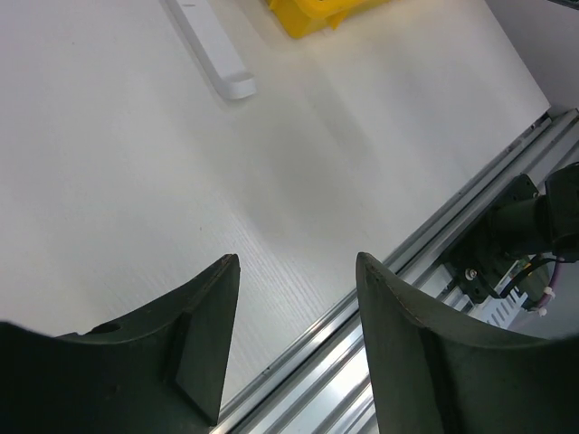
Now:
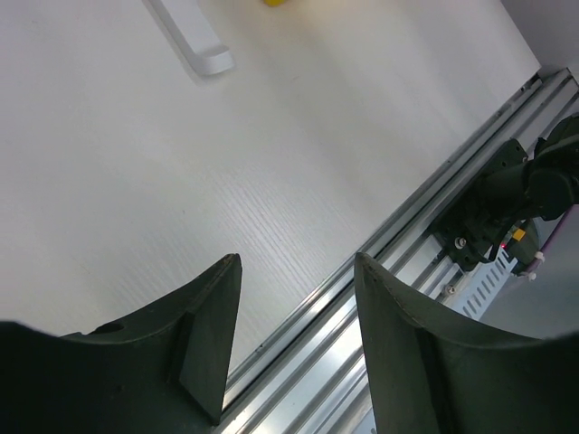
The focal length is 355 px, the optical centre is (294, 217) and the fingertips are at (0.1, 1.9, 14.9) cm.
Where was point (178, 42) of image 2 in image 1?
[206, 68]
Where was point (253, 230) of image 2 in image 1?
[267, 251]
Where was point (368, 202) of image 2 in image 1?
[380, 229]
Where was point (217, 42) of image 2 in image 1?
[243, 70]
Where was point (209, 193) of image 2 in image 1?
[226, 212]
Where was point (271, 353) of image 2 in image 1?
[279, 375]
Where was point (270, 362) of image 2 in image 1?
[277, 384]
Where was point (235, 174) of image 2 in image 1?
[252, 196]
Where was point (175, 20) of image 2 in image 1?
[205, 47]
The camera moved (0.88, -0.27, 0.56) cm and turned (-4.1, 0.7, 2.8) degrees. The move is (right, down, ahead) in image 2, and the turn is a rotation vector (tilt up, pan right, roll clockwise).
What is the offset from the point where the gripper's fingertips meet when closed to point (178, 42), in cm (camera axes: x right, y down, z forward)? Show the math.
In image 1: (206, 68)
Lens distortion: small
With the camera's turn undone = (206, 68) rotated by (4.1, -0.7, -2.8) degrees = (190, 41)
Shift in x = 190 - 178 = 12 px
Pixels from centre = 190 - 294 = -104 px
Depth = (focal length * move right - pixels from centre * move ahead) / shift = (355 * 0.88 - (-104) * 0.56) / 12 = (312.4 - (-58.24)) / 12 = 370.64 / 12 = 30.9 cm
Right of the camera: about -10.1 cm
Down from the camera: about -15.4 cm
Offset = (right, down, depth) - fingertips = (-10.1, -15.4, 30.9) - (0.1, 1.9, 14.9) = (-10.2, -17.3, 16.0) cm
Would the fingertips close on that exact spot? no
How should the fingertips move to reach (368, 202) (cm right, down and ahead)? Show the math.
In image 1: (380, 229)
Lens distortion: small
With the camera's turn undone = (380, 229) rotated by (4.1, -0.7, -2.8) degrees = (375, 199)
Shift in x = 375 - 368 = 7 px, too small to triangulate
Depth by eye: about 36.6 cm
Right of the camera = (x - centre x) * depth / focal length = (368 - 294) * 36.6 / 355 = 7.6 cm
Down from the camera = (y - centre y) * depth / focal length = (202 - 217) * 36.6 / 355 = -1.5 cm
Offset = (right, down, depth) - fingertips = (7.6, -1.5, 36.6) - (0.1, 1.9, 14.9) = (7.5, -3.4, 21.7) cm
Would the fingertips close on that exact spot? no
